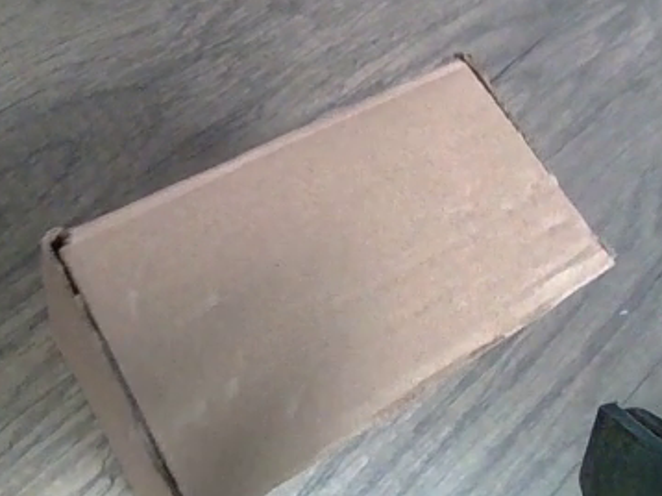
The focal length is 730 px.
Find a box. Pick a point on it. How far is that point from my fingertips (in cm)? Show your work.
Where the fingertips would meet: pixel (254, 455), depth ≈ 9.5 cm
Box: pixel (245, 315), depth ≈ 14.1 cm
Ahead = object depth - fingertip depth = 14.1 - 9.5 = 4.6 cm
Right of the fingertips ≈ -0.2 cm
Down from the fingertips ≈ -1.1 cm
Distance = √(ahead² + right² + down²) = √(4.6² + (-0.2)² + (-1.1)²) = 4.7 cm
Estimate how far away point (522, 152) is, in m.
0.169
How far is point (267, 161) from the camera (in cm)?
15.4
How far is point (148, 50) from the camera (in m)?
0.274
